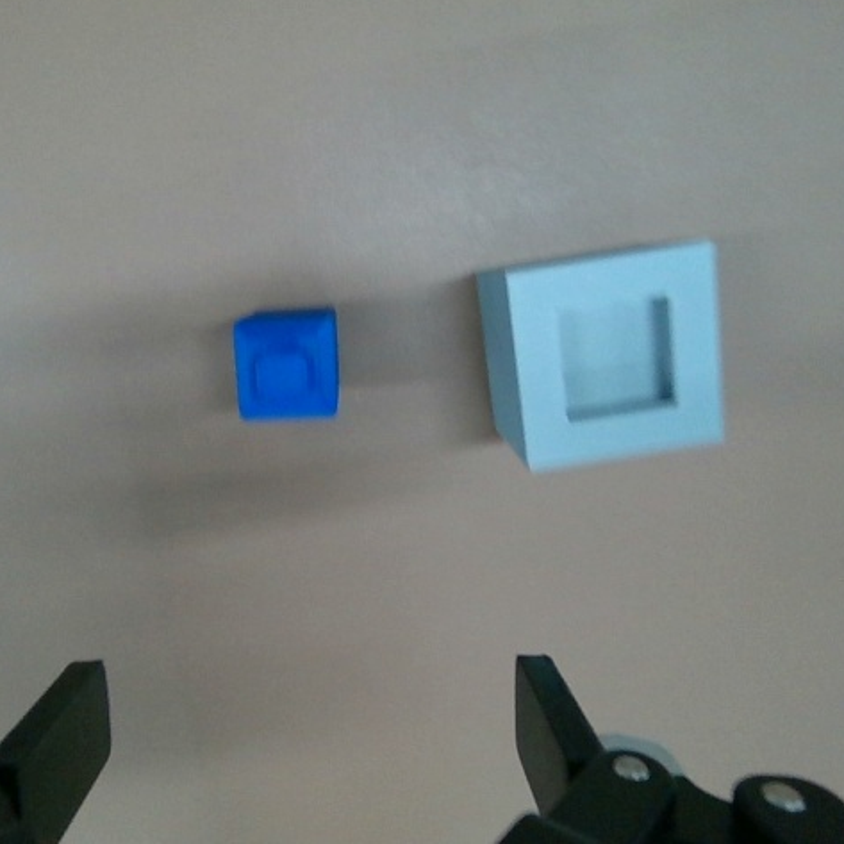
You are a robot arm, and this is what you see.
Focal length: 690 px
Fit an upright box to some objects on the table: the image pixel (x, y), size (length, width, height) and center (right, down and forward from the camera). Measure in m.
- light blue square block: [596, 357], [0.095, 0.090, 0.079], [0.080, -0.035, 0.347] m

